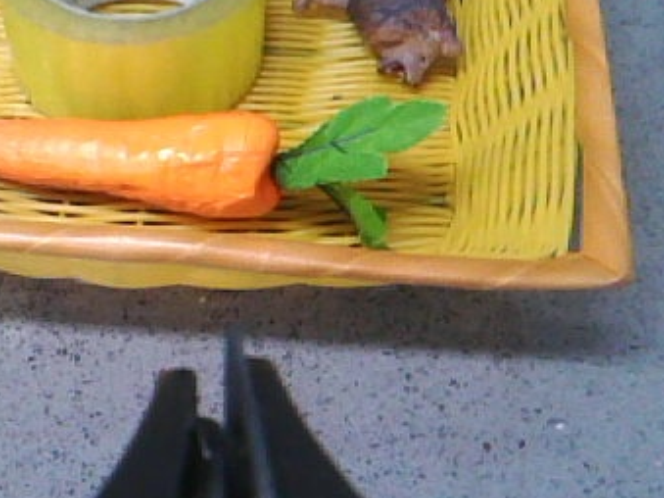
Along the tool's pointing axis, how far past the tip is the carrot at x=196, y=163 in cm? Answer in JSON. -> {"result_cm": 21.7}
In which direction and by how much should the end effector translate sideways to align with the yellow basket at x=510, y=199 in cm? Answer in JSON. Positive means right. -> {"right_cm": 10.1}
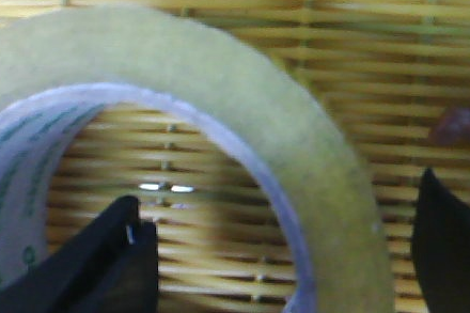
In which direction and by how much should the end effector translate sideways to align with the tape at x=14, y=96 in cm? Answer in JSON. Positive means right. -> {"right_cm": -5.3}
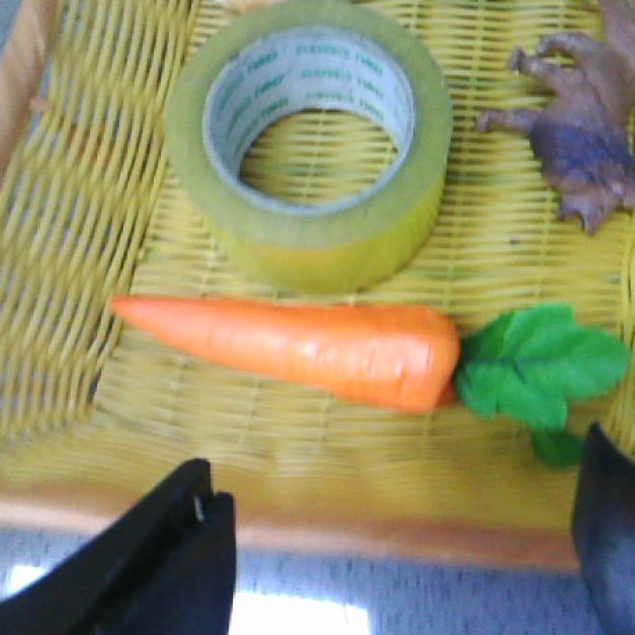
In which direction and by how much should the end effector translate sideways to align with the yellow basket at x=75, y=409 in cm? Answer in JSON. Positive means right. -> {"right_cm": -12.6}
